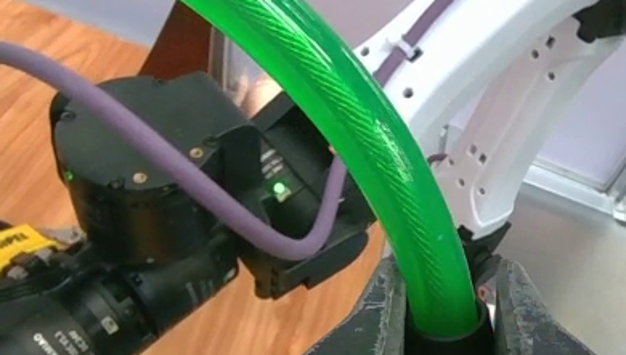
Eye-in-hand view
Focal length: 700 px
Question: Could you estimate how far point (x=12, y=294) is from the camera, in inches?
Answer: 12.0 inches

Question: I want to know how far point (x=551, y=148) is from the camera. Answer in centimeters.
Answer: 87.1 centimeters

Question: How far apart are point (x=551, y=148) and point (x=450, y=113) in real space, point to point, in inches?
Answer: 21.9 inches

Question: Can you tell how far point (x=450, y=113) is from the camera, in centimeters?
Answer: 36.8 centimeters

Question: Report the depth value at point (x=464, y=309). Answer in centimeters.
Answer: 11.7 centimeters

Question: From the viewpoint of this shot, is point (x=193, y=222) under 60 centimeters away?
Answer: Yes

